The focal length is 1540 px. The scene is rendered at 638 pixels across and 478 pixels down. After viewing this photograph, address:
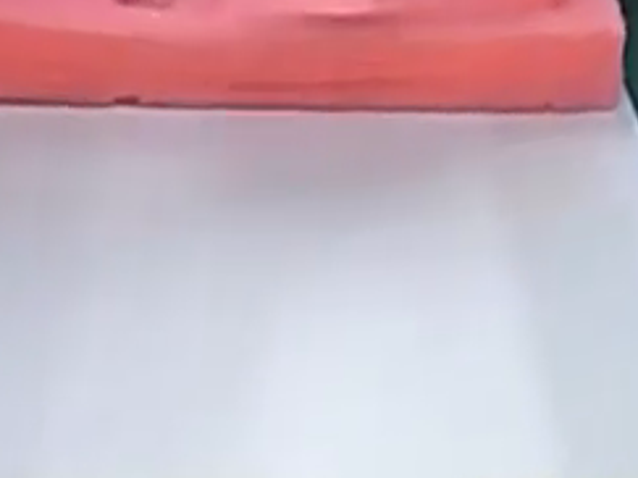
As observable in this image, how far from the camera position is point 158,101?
0.57m

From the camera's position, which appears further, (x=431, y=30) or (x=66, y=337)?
(x=66, y=337)

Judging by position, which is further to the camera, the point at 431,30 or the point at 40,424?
the point at 40,424

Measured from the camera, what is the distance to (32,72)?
0.56 metres

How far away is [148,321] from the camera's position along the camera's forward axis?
0.63 meters

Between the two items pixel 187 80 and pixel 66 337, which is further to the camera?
pixel 66 337

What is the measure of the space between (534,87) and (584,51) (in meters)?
0.03

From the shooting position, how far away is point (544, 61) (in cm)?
56.5

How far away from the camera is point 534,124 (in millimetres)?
576

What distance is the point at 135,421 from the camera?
25.65 inches

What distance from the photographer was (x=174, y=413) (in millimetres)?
648

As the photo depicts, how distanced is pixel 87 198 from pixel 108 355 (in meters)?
0.08

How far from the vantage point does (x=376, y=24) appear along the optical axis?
0.56m

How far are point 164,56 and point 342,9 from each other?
0.215 feet

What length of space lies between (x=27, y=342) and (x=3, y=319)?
0.053ft

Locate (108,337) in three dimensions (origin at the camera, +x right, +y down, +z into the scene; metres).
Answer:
(-0.084, 0.039, 0.626)

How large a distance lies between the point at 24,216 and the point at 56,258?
0.02 metres

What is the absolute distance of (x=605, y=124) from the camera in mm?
564

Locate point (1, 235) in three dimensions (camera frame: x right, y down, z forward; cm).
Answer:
(-11.9, -0.2, 59.1)

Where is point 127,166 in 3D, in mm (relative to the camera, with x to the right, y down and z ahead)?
(-70, -26, 571)

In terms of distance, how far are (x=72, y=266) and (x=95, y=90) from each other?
7.5cm
